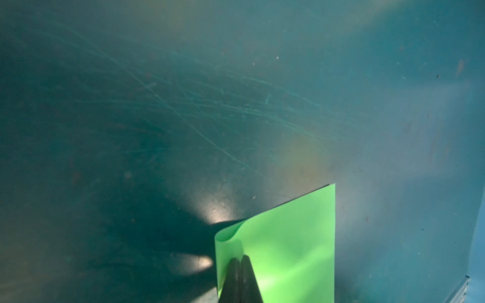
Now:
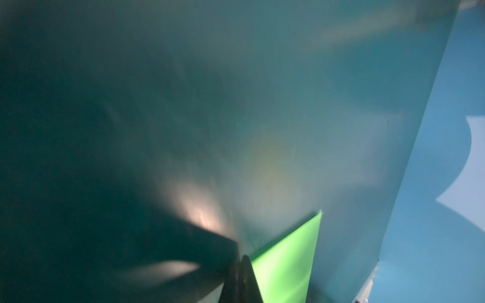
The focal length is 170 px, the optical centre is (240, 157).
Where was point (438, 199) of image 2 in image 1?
out of view
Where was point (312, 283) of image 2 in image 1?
[341, 286]
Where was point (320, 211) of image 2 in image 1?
[334, 183]
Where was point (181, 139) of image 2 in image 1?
[100, 67]
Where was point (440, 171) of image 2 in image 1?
out of view
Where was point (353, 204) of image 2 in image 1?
[396, 187]
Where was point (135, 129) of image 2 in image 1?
[41, 50]
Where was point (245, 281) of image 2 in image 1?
on the gripper
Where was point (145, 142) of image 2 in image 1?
[56, 65]
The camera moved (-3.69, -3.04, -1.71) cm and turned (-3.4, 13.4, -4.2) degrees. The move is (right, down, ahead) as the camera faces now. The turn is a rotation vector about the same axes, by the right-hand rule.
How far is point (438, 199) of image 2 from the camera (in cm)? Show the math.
Match in image 1: out of view, so can't triangulate
Estimated depth ~ 45.1 cm
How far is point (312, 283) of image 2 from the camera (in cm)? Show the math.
Match in image 1: (341, 286)
Lens distortion: small, but non-square pixels can throw off triangulation
Estimated depth ~ 19.3 cm
